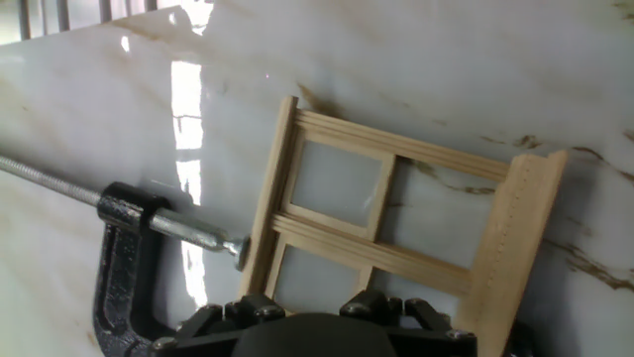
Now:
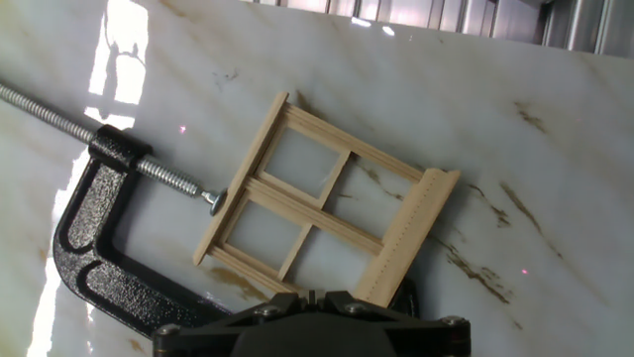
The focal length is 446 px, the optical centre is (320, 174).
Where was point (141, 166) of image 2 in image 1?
[152, 223]
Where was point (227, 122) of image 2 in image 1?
[233, 148]
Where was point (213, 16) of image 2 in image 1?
[190, 29]
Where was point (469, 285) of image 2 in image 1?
[613, 297]
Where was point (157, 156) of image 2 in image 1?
[173, 208]
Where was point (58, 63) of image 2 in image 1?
[62, 132]
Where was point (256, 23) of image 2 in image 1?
[236, 19]
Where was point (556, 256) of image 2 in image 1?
out of view
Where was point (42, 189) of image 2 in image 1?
[77, 268]
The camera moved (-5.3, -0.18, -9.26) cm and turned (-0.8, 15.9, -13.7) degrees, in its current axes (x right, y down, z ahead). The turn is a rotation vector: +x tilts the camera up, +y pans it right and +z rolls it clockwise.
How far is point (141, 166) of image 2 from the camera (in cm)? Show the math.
In image 1: (152, 223)
Lens distortion: small
With the camera's turn undone = (152, 223) rotated by (0.8, -15.9, 13.7) degrees = (-17, 160)
Shift in x = -17 - 141 = -158 px
Pixels from centre = -17 - 320 = -337 px
Depth = (focal length × move right - pixels from centre × move ahead) / shift = (446 × (-5.3) - (-337) × (-9.26)) / (-158) = (-2363.8 - 3120.62) / (-158) = -5484.42 / (-158) = 34.7 cm
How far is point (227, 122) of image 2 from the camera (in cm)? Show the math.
In image 1: (233, 148)
Lens distortion: small
With the camera's turn undone = (233, 148) rotated by (0.8, -15.9, 13.7) degrees = (105, 101)
Shift in x = 105 - 227 = -122 px
Pixels from centre = 105 - 320 = -215 px
Depth = (focal length × move right - pixels from centre × move ahead) / shift = (446 × (-5.3) - (-215) × (-9.26)) / (-122) = (-2363.8 - 1990.9) / (-122) = -4354.7 / (-122) = 35.7 cm
